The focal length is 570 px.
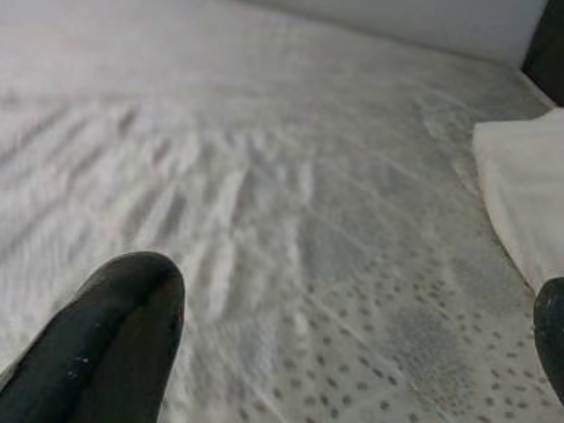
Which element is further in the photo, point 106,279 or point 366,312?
point 366,312

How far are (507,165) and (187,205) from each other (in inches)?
13.49

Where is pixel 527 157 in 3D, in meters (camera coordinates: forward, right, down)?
(0.576, 0.258, -0.057)

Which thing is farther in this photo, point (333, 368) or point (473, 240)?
point (473, 240)

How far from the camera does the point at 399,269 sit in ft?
1.600

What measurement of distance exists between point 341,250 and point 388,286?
58 mm

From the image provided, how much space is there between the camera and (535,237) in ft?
1.613

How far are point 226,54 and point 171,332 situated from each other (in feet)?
2.939

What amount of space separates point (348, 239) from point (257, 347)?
0.180 m

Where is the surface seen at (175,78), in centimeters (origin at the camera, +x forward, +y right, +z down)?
(80.1, -14.5, -18.2)

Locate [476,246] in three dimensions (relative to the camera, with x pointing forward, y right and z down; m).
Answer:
(0.557, 0.198, 0.035)

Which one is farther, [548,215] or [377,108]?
[377,108]

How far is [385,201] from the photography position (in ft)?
1.973

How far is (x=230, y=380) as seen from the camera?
0.339 m

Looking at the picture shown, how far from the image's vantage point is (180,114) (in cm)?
69.4

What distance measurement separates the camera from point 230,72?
0.870 meters

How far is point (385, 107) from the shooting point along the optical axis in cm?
88.5

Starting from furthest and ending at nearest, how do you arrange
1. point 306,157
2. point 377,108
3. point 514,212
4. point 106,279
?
point 377,108 → point 306,157 → point 514,212 → point 106,279

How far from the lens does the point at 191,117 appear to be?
0.693m

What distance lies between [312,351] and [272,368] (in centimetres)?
3.4

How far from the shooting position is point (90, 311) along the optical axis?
0.075 meters

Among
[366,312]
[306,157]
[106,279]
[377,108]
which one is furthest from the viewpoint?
[377,108]

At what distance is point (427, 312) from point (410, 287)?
0.107ft
